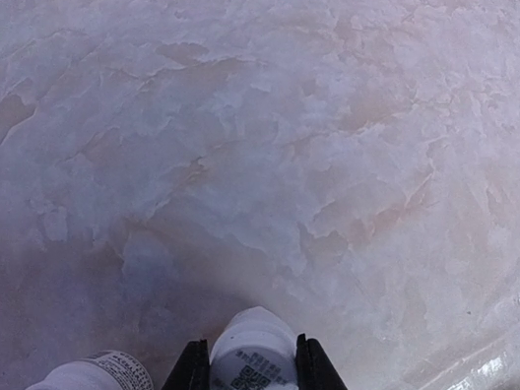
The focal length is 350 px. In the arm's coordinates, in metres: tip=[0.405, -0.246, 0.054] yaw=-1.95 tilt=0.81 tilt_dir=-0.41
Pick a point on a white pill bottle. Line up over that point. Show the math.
White pill bottle: at (253, 375)
Where the gripper would land: (251, 354)
Error right in the image ≈ -0.001 m
Error up in the image ≈ -0.004 m
Image right, in the arm's axes = (cos(yaw), sin(yaw)) = (cos(-1.95), sin(-1.95)) = (-0.370, -0.929)
Image up, in the arm's axes = (-sin(yaw), cos(yaw)) = (0.929, -0.370)
Move = error right × image right + error up × image up = -0.001 × (-0.370, -0.929) + (-0.004) × (0.929, -0.370) = (-0.003, 0.002) m
New position = tip + move = (0.405, -0.246) + (-0.003, 0.002) = (0.402, -0.244) m
Distance to move = √((-0.003)² + 0.002²) = 0.004 m
Lined up to begin with (within 0.02 m)? 0.004 < 0.02, so yes
